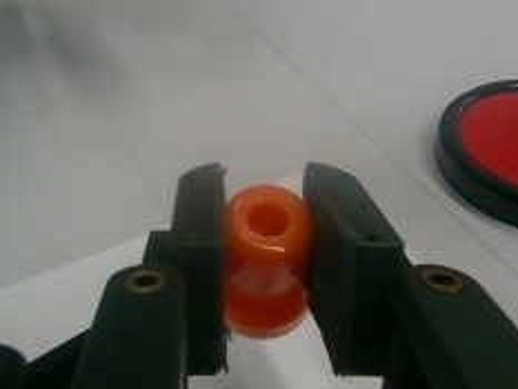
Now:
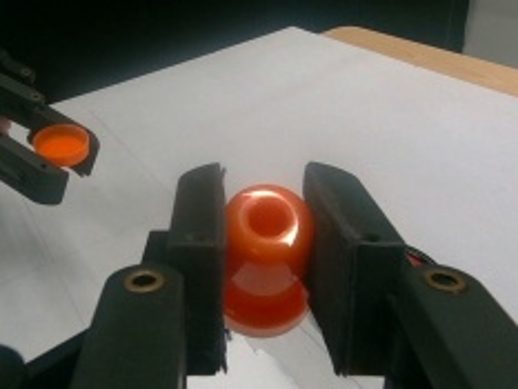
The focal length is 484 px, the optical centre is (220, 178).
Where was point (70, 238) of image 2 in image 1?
[120, 63]
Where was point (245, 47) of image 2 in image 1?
out of view
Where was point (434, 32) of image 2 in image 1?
out of view
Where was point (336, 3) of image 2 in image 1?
out of view
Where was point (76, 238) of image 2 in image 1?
[129, 64]
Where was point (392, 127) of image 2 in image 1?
out of view
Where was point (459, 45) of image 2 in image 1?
out of view
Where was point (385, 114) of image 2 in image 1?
out of view
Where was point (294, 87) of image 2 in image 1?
out of view
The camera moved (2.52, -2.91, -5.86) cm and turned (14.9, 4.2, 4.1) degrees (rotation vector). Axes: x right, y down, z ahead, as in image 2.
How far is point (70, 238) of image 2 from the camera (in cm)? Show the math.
In image 1: (120, 63)
Lens distortion: small
Without the rotation = (120, 63) rotated by (-14.9, -4.2, -4.1) degrees = (82, 199)
Parallax in y = 199 - 238 = -39 px
Pixels from centre = 199 - 178 = 21 px
Depth = (focal length * move down - pixels from centre * move ahead) / parallax = (484 * (-2.91) - 21 * (-5.86)) / (-39) = (-1408.44 - (-123.06)) / (-39) = -1285.38 / (-39) = 33.0 cm
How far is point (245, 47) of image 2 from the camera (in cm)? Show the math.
In image 1: out of view, so can't triangulate
Depth ~ 58.2 cm
